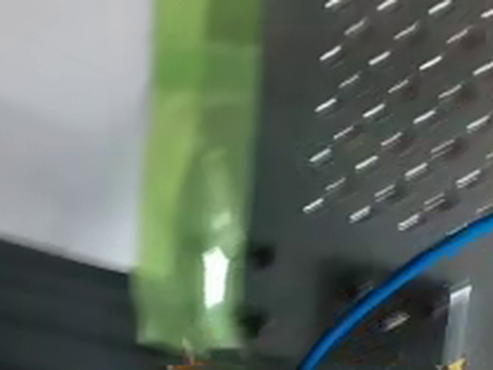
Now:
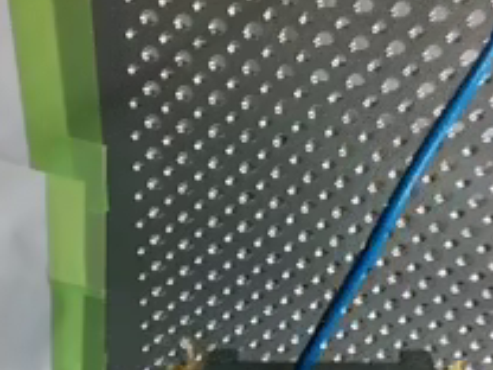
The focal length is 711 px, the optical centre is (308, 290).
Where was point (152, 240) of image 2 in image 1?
out of view
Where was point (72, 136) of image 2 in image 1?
out of view
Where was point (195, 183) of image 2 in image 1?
out of view
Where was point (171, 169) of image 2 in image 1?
out of view
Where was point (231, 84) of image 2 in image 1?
out of view
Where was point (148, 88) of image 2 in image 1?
out of view
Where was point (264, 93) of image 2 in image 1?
out of view
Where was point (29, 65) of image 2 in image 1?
out of view
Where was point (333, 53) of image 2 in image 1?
out of view
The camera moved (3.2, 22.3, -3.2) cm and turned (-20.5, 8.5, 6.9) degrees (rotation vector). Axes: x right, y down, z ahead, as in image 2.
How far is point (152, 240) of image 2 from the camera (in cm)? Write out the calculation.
In image 1: out of view, so can't triangulate
Depth ~ 47.8 cm
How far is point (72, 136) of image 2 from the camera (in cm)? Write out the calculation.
In image 1: out of view, so can't triangulate
Depth ~ 44.8 cm
